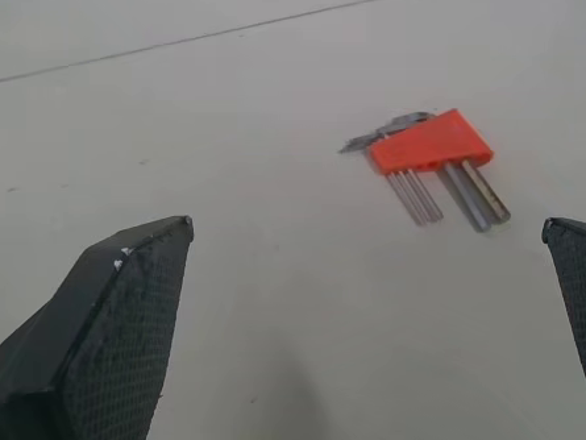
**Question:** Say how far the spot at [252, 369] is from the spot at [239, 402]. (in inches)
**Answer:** 0.4in

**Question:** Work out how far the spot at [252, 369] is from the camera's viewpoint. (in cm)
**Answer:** 14.2cm

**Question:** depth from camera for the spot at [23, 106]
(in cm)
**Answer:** 22.2cm

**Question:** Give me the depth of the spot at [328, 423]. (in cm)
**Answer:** 13.7cm

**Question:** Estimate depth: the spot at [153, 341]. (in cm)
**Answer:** 8.2cm

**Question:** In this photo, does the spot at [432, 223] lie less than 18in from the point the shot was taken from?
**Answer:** yep

